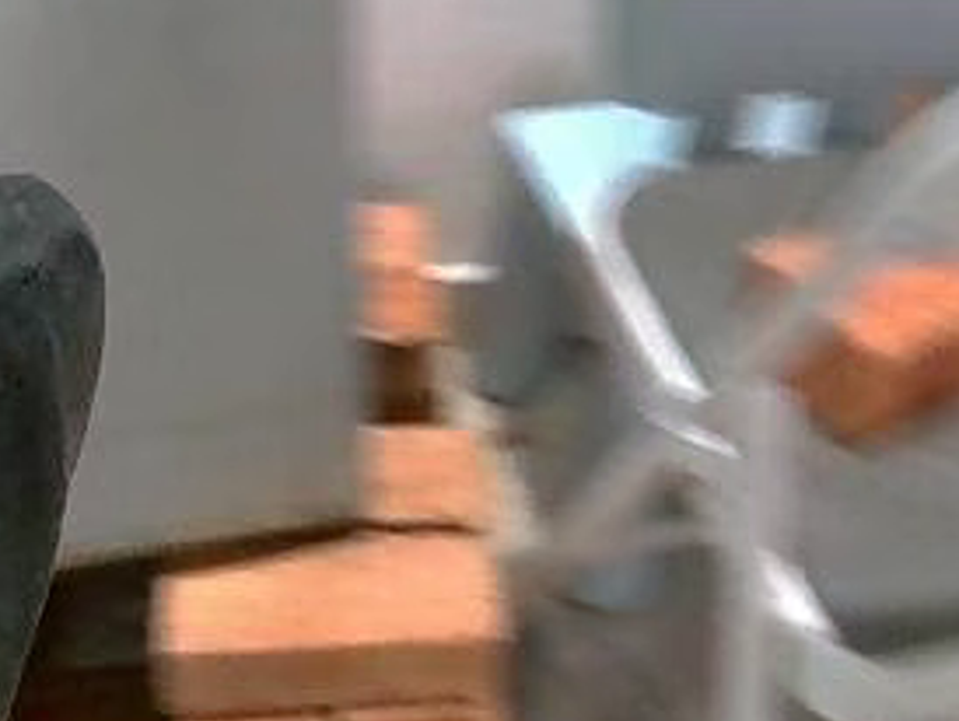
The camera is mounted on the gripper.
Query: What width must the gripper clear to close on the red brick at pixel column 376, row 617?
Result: My estimate is 92 mm.
